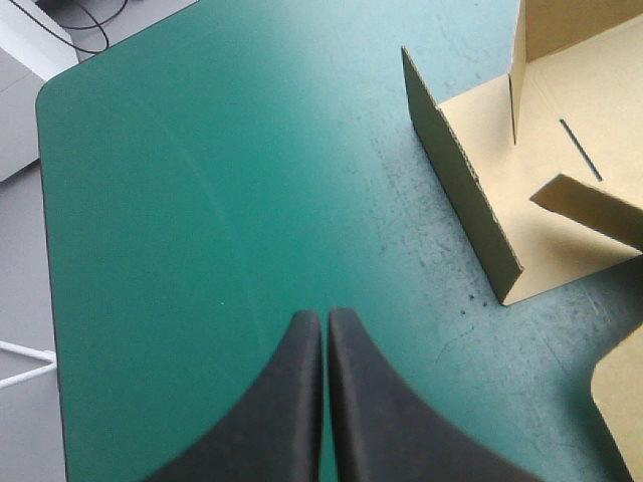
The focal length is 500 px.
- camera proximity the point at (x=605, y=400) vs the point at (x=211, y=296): The point at (x=605, y=400).
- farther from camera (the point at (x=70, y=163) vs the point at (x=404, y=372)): The point at (x=70, y=163).
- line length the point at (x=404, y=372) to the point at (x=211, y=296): 178 mm.
